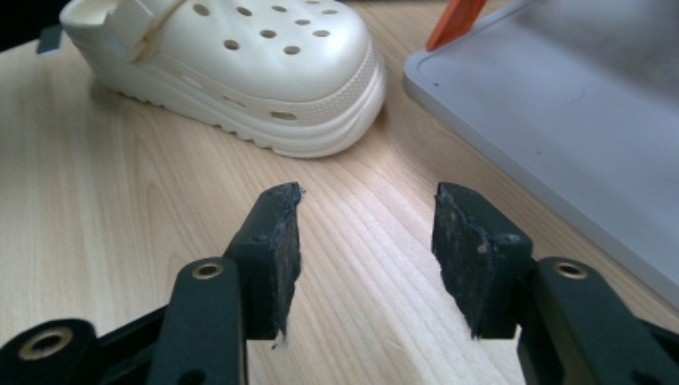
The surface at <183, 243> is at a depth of 19.9 cm.
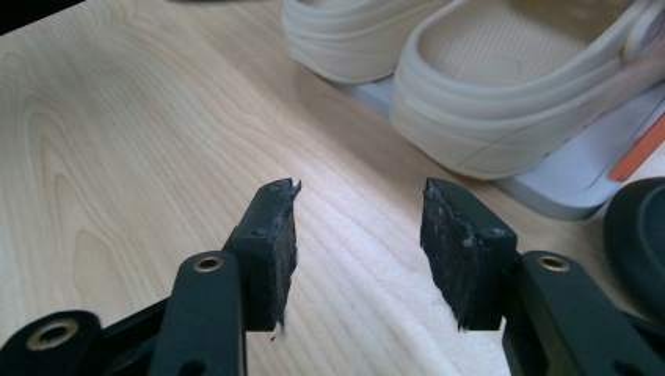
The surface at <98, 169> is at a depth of 23.0 cm.
